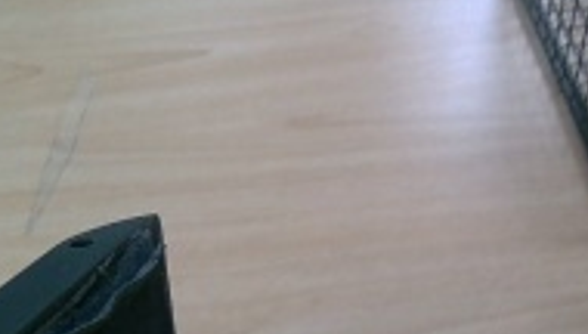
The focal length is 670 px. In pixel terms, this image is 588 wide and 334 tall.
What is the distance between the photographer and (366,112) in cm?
27.0

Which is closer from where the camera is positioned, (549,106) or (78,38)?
(549,106)

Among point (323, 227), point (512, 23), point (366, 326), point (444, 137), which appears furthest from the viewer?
point (512, 23)

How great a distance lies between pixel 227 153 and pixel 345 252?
0.223ft

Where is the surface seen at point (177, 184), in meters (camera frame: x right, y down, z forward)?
(-0.041, 0.007, 0.259)

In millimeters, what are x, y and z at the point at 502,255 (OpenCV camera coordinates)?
(68, 29, 211)

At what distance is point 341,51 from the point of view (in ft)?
0.990

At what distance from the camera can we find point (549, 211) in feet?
0.723

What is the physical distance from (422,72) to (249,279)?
11.9cm

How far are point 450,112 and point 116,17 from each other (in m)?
0.172

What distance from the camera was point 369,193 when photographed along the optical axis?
0.788ft

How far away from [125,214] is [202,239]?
0.108 feet

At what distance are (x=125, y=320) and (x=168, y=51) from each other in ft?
0.830

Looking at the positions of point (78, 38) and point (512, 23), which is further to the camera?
point (78, 38)

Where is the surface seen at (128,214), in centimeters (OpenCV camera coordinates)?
(-5.7, 1.8, 25.3)

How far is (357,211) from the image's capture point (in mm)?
235

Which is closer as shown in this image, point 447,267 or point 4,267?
point 447,267

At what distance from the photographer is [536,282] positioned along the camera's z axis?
202 mm

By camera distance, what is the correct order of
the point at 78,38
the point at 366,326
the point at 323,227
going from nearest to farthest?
the point at 366,326 → the point at 323,227 → the point at 78,38

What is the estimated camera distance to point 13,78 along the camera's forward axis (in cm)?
32.0

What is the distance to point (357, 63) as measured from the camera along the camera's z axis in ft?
0.963

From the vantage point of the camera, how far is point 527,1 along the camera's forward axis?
1.004 feet

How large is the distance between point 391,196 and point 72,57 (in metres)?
0.168
